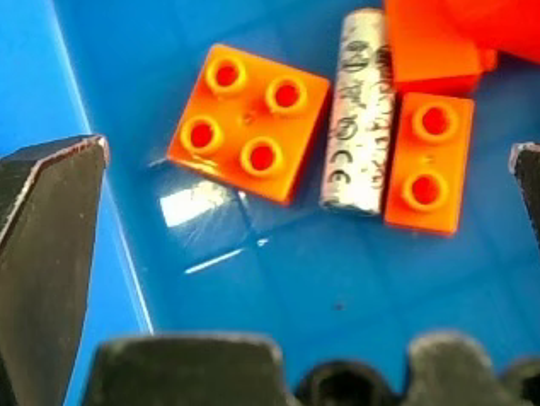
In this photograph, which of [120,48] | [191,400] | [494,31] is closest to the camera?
[191,400]

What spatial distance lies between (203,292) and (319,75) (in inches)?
2.36

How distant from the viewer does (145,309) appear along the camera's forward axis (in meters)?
0.162

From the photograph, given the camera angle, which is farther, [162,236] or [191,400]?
[162,236]

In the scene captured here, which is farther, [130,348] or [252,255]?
[252,255]

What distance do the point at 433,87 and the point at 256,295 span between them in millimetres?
63

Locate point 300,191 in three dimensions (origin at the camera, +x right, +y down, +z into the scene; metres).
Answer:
(0.007, -0.003, 0.162)

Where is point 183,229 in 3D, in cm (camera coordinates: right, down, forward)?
(-2.1, 0.6, 16.4)

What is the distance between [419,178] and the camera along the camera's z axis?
0.148 m

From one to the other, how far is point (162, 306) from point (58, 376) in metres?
0.083

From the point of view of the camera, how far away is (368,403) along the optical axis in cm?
5.7

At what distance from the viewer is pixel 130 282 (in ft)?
0.534

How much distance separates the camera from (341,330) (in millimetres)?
155

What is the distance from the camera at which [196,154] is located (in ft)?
0.506

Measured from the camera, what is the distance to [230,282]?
160mm

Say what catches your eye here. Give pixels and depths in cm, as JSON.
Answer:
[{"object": "narrower orange brick", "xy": [430, 164], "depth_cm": 14.8}, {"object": "square orange brick", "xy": [247, 121], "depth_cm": 15.5}]

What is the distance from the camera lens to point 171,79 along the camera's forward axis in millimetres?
172

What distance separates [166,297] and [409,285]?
0.187 ft
